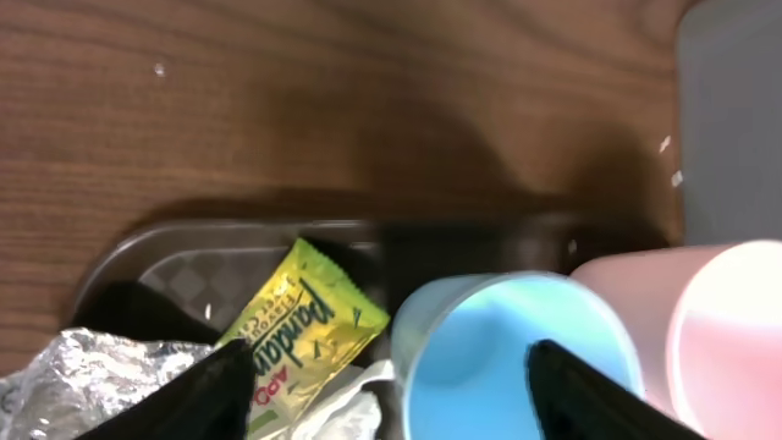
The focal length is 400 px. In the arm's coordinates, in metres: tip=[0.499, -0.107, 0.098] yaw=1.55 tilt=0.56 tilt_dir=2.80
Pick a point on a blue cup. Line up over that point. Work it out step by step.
Blue cup: pixel (513, 359)
Where the gripper would land: (355, 311)
Error right in the image ~ 0.069 m
Error up in the image ~ -0.021 m
Image right, in the arm's axes = (cos(yaw), sin(yaw)) = (cos(1.55), sin(1.55)) = (0.021, 1.000)
Image up, in the arm's axes = (-sin(yaw), cos(yaw)) = (-1.000, 0.021)
Move = error right * image right + error up * image up = 0.069 * (0.021, 1.000) + (-0.021) * (-1.000, 0.021) = (0.022, 0.069) m
Target = tip + move = (0.499, -0.107) + (0.022, 0.069) = (0.521, -0.038) m
Distance to move = sqrt(0.022**2 + 0.069**2) = 0.072 m
Already lined up (within 0.02 m)? 0.072 >= 0.02, so no
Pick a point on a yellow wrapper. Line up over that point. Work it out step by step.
Yellow wrapper: pixel (306, 333)
Where the gripper would land: (355, 311)
Error right in the image ~ -0.021 m
Error up in the image ~ -0.009 m
Image right, in the arm's axes = (cos(yaw), sin(yaw)) = (cos(1.55), sin(1.55)) = (0.021, 1.000)
Image up, in the arm's axes = (-sin(yaw), cos(yaw)) = (-1.000, 0.021)
Move = error right * image right + error up * image up = -0.021 * (0.021, 1.000) + (-0.009) * (-1.000, 0.021) = (0.009, -0.021) m
Target = tip + move = (0.499, -0.107) + (0.009, -0.021) = (0.508, -0.128) m
Distance to move = sqrt(0.009**2 + (-0.021)**2) = 0.023 m
Already lined up (within 0.02 m)? 0.023 >= 0.02, so no
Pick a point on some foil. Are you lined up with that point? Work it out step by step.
Foil: pixel (99, 379)
Where the gripper would land: (355, 311)
Error right in the image ~ -0.098 m
Error up in the image ~ -0.024 m
Image right, in the arm's axes = (cos(yaw), sin(yaw)) = (cos(1.55), sin(1.55)) = (0.021, 1.000)
Image up, in the arm's axes = (-sin(yaw), cos(yaw)) = (-1.000, 0.021)
Move = error right * image right + error up * image up = -0.098 * (0.021, 1.000) + (-0.024) * (-1.000, 0.021) = (0.022, -0.099) m
Target = tip + move = (0.499, -0.107) + (0.022, -0.099) = (0.521, -0.206) m
Distance to move = sqrt(0.022**2 + (-0.099)**2) = 0.101 m
Lined up (within 0.02 m)? 0.101 >= 0.02, so no
